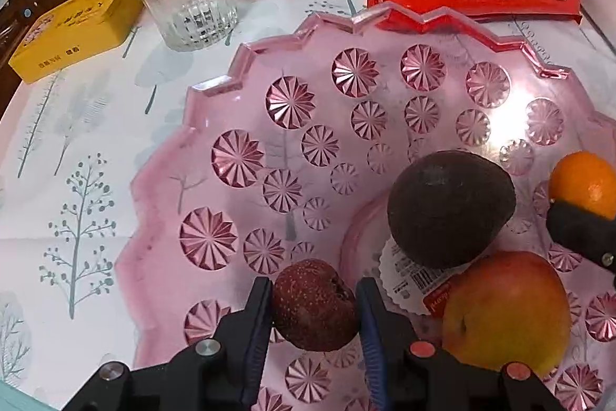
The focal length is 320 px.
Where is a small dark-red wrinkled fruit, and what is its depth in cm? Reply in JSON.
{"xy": [314, 305], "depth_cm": 9.9}
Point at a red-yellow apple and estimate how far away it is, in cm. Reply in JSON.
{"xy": [506, 315], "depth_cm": 10.1}
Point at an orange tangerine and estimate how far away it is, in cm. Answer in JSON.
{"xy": [585, 184], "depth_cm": 10.0}
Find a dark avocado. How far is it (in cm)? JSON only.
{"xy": [451, 210], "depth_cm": 13.1}
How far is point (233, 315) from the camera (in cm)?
9.1
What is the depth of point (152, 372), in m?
0.07
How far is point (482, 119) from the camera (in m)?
0.18
